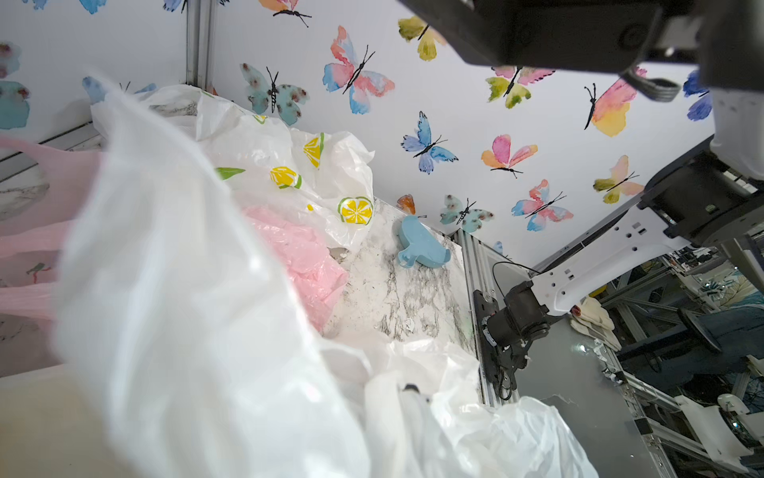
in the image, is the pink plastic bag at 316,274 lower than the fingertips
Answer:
No.
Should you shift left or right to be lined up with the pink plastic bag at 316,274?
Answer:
The answer is left.
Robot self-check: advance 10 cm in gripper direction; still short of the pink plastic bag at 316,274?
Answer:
Yes.
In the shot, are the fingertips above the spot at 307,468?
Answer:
Yes.
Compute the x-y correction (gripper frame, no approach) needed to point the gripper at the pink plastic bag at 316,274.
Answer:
You'd move 9.0 cm to the left and 10.5 cm down.
